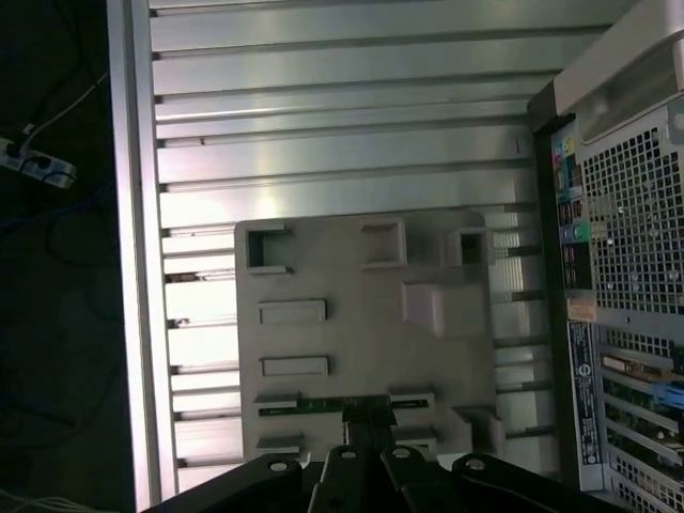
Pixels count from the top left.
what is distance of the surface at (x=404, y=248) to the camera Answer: About 0.326 m from the camera.
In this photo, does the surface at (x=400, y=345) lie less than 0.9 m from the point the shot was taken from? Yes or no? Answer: Yes.
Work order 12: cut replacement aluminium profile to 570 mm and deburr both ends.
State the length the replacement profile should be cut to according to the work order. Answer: 570 mm
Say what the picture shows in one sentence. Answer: A black gripper reaches over a grey plate with raised holders, next to a computer case on a grooved metal work surface.
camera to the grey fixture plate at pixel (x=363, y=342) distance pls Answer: 0.359 m or so.
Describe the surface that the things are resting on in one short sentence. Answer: They are resting on a silvery metal surface with long parallel grooves.
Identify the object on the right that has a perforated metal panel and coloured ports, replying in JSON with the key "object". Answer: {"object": "desktop computer case"}
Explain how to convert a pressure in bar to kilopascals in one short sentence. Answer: Multiply the value in bar by 100 to get kilopascals.
